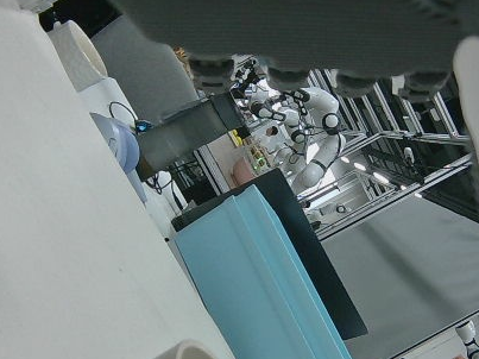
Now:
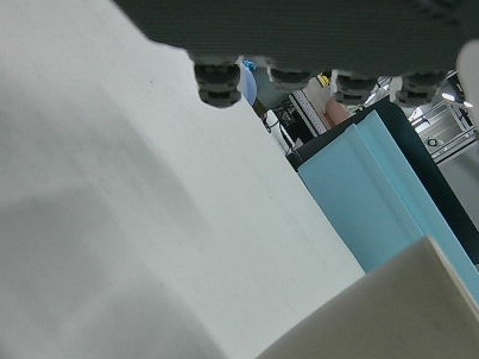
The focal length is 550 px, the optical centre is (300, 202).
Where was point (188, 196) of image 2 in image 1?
[1, 273]
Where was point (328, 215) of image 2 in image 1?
[199, 284]
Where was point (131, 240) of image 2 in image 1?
out of view
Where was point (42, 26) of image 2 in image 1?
out of view
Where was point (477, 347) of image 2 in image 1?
out of view
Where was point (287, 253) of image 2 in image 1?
[124, 330]
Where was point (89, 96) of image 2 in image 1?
out of view
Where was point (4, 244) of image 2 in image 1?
out of view
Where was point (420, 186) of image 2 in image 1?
[290, 261]
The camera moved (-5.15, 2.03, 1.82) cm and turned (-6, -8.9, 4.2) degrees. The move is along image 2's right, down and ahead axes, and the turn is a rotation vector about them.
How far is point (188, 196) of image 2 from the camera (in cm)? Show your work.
Same point in image 1: (1, 273)
Lens distortion: small
With the camera's turn undone = (1, 273) rotated by (6, 8.9, -4.2) degrees = (109, 229)
Disparity in x = 109 − 188 = -79 px
Pixels from centre = 109 − 300 = -191 px
Depth = (focal length × move right − pixels from centre × move ahead) ÷ disparity = (550 × (-5.15) − (-191) × 1.82) ÷ (-79) = (-2832.5 − (-347.62)) ÷ (-79) = -2484.88 ÷ (-79) = 31.5 cm
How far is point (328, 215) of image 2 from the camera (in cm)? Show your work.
Same point in image 1: (199, 284)
Lens distortion: small
With the camera's turn undone = (199, 284) rotated by (6, 8.9, -4.2) degrees = (290, 229)
Disparity in x = 290 − 328 = -38 px
Pixels from centre = 290 − 300 = -10 px
Depth = (focal length × move right − pixels from centre × move ahead) ÷ disparity = (550 × (-5.15) − (-10) × 1.82) ÷ (-38) = (-2832.5 − (-18.2)) ÷ (-38) = -2814.3 ÷ (-38) = 74.1 cm
